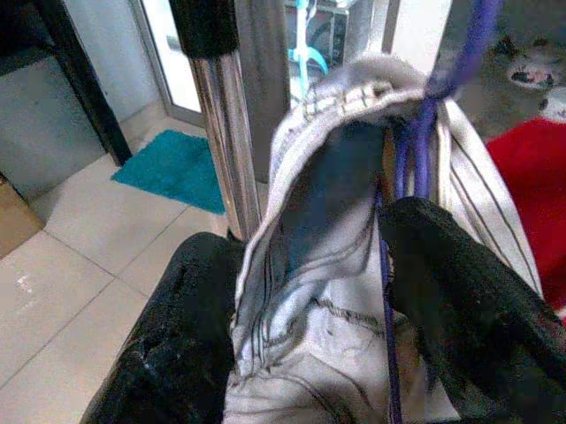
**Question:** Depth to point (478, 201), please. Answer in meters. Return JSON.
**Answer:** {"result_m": 0.113}

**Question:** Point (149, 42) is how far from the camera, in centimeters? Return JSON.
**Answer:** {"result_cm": 130.7}

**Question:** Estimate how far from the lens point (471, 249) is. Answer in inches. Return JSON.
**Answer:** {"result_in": 2.8}

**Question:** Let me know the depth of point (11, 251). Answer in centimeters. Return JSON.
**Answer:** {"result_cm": 113.8}

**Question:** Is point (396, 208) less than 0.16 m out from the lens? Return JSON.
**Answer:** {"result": true}

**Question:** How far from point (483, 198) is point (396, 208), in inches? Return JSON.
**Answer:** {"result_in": 1.5}

